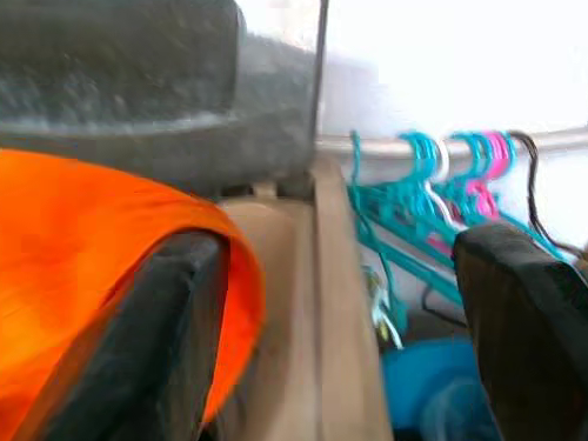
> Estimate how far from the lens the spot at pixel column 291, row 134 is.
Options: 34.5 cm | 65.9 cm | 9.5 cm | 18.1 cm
34.5 cm
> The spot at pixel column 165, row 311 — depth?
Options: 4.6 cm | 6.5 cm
6.5 cm
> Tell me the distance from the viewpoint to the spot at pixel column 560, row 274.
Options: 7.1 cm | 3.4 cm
7.1 cm
